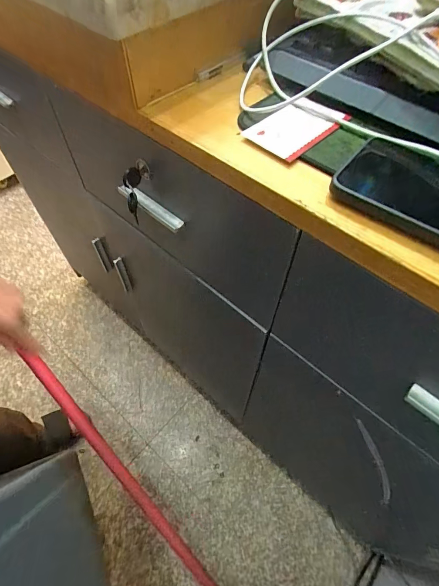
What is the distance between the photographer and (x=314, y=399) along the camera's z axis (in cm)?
92.5

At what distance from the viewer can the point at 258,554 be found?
2.641 ft

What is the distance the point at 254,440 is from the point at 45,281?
95.0 cm

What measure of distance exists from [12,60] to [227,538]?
1043 millimetres

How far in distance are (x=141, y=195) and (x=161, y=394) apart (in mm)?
745

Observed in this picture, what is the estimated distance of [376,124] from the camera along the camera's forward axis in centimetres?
28.5

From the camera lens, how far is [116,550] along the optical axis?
80.6 cm

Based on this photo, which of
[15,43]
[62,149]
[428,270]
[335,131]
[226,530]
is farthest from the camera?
[226,530]

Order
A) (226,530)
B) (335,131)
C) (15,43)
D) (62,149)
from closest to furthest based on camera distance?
(335,131) < (15,43) < (62,149) < (226,530)

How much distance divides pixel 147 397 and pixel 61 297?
0.521 m

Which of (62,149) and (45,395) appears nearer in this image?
(62,149)

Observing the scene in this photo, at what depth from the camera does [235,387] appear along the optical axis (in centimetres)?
96.7

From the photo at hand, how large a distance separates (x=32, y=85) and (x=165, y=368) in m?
0.821

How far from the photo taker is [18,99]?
507 millimetres

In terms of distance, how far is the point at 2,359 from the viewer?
109.3 centimetres

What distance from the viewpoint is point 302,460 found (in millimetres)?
924

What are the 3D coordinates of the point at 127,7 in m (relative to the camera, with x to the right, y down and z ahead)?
(-0.069, -0.213, 0.245)

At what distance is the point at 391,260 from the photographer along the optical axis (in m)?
0.218

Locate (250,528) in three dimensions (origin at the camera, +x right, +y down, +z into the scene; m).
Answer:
(0.079, 0.598, 0.834)

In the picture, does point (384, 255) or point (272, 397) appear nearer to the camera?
point (384, 255)

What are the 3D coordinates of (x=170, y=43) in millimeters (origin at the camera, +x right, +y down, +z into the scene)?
(-44, -223, 293)

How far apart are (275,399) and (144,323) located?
17.40 inches
